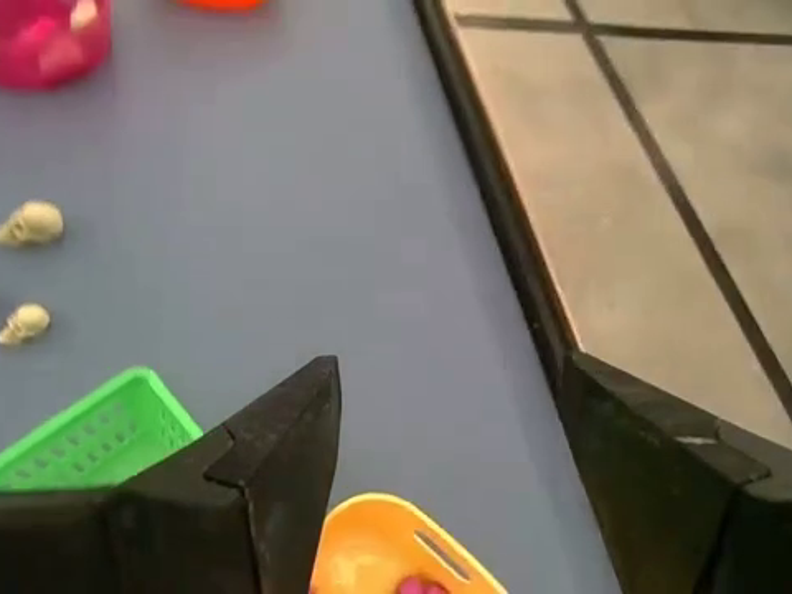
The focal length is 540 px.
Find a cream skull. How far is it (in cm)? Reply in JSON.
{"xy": [32, 228], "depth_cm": 29.2}
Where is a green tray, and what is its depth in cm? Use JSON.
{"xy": [127, 426], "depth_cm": 25.2}
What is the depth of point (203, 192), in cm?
34.5
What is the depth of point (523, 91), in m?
1.701
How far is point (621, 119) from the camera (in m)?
1.758
